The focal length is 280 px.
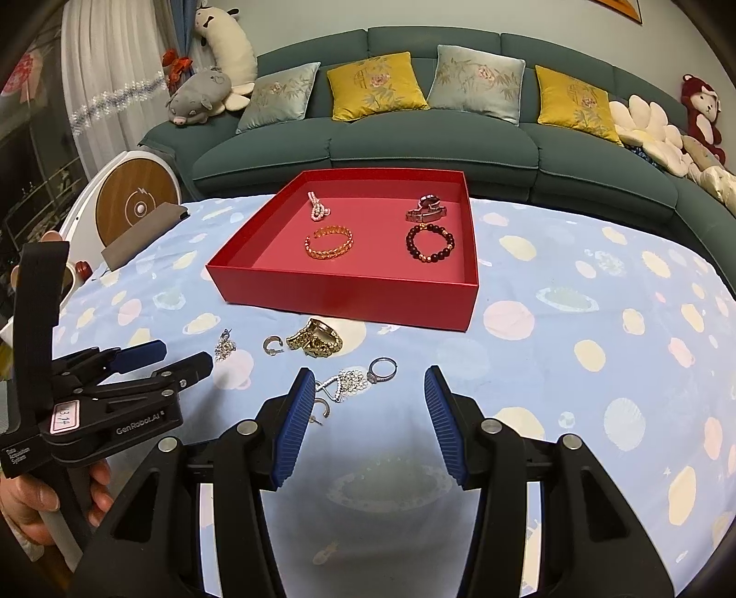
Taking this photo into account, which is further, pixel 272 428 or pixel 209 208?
pixel 209 208

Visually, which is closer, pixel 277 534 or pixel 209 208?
pixel 277 534

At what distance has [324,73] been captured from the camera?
3.597 ft

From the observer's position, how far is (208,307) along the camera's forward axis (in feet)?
0.903

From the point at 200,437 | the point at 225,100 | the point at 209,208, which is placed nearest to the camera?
the point at 200,437

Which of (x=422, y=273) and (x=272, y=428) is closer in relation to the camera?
(x=272, y=428)

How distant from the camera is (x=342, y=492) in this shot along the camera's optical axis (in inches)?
5.61

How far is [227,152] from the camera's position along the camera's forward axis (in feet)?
3.241

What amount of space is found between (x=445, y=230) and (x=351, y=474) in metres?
0.268

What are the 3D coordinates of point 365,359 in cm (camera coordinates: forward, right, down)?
(21.3, -0.2, 4.7)

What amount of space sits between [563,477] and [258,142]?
124.6 cm

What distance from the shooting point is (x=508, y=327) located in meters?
0.218

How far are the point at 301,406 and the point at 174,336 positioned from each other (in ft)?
0.761

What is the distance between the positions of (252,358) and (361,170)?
11.62 inches

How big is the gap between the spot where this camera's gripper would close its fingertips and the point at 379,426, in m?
0.066

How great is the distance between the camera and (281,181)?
990 mm

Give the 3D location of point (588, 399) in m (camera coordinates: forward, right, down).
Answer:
(0.157, 0.167, 0.077)

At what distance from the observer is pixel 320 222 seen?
37.0cm

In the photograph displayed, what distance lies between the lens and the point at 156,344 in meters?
0.192

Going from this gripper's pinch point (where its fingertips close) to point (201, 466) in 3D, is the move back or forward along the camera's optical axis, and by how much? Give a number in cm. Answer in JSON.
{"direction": "back", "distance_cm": 6.7}

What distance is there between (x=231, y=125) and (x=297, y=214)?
4.236 feet

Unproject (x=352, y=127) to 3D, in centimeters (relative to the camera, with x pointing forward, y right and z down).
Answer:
(90.3, -5.7, -62.6)

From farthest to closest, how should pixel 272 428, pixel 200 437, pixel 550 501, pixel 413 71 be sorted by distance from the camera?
pixel 413 71 → pixel 200 437 → pixel 272 428 → pixel 550 501

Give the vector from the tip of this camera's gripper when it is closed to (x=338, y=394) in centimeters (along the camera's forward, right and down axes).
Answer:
(6.3, -2.2, 3.2)

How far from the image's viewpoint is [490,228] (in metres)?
0.324

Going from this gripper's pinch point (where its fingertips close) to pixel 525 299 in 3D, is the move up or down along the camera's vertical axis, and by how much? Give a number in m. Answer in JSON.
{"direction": "up", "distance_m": 0.036}

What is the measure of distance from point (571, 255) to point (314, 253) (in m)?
0.305
